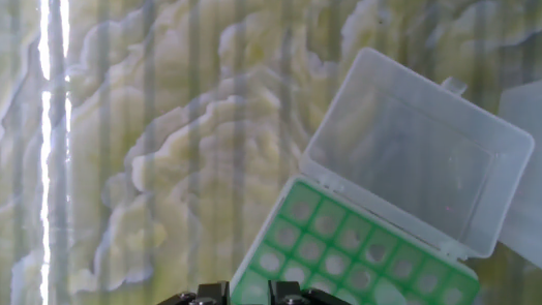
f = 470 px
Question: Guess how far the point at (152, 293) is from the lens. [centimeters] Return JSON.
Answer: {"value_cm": 41.0}

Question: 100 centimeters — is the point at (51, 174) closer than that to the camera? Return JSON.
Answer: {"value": true}

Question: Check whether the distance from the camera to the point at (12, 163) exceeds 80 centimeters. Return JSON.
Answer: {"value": false}

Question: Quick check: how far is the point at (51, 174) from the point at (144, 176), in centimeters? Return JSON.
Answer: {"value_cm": 8.4}

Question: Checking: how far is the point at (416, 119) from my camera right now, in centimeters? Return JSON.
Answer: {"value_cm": 39.4}

